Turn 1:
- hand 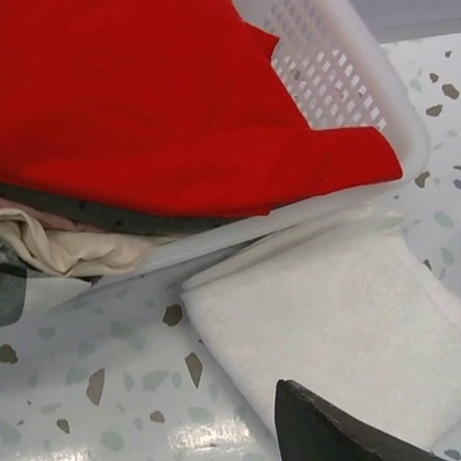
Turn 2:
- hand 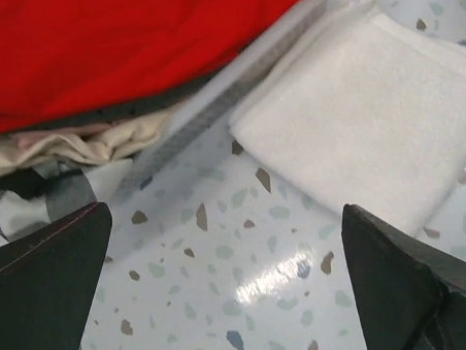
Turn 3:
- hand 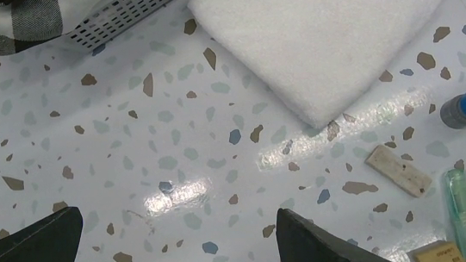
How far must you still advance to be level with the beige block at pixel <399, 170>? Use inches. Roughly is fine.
4 inches
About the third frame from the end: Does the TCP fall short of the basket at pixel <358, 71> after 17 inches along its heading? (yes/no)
no
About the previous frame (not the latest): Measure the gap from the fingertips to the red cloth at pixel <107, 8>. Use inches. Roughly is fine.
10 inches
